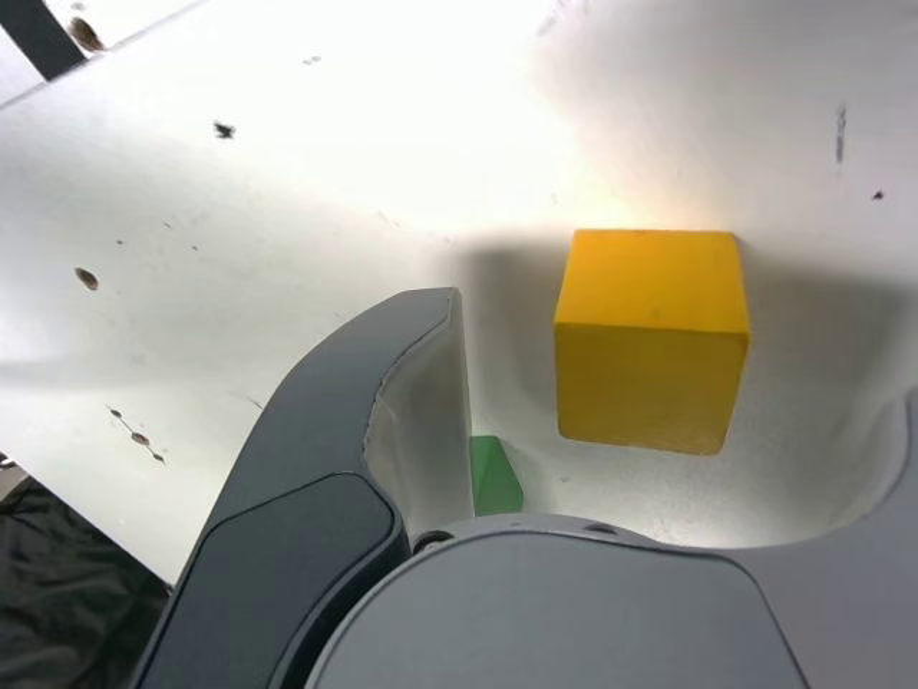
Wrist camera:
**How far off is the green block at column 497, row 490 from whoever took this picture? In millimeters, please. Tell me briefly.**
218 mm, roughly.

